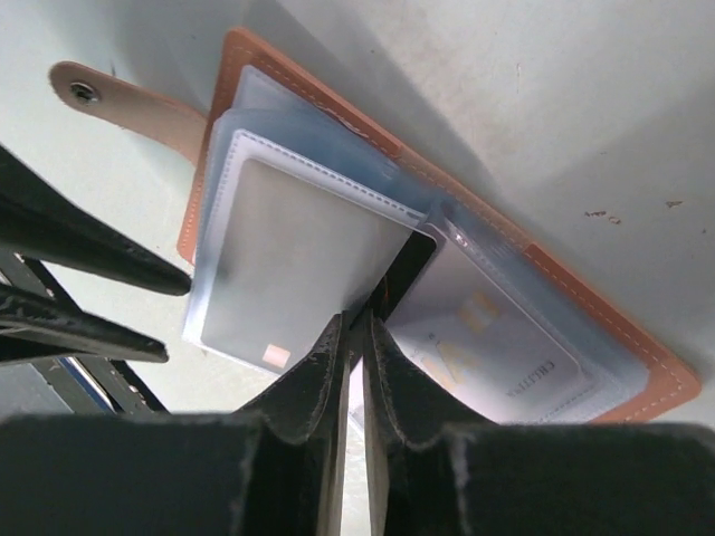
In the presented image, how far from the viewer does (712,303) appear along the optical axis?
11.4cm

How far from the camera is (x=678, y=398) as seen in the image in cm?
12.9

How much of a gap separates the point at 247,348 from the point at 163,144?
8.3 centimetres

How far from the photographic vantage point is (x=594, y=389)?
0.12m

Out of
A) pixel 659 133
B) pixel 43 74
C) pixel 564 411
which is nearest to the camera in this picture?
pixel 659 133

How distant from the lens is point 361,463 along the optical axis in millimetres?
226

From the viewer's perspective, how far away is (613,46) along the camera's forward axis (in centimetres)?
9.9

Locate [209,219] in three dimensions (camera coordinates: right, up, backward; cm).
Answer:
(-4.2, 1.4, -13.7)

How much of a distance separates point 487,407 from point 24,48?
0.748 ft

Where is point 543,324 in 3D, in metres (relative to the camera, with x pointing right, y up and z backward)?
(0.046, -0.014, -0.120)

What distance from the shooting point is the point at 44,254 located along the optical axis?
0.490ft

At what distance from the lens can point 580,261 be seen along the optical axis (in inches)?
4.94

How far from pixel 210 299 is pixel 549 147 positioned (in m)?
0.11

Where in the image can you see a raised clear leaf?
(253, 124)

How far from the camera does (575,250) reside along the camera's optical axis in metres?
0.12

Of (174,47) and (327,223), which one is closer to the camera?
(327,223)

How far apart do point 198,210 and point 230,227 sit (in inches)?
2.45

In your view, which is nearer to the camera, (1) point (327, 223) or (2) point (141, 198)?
(1) point (327, 223)
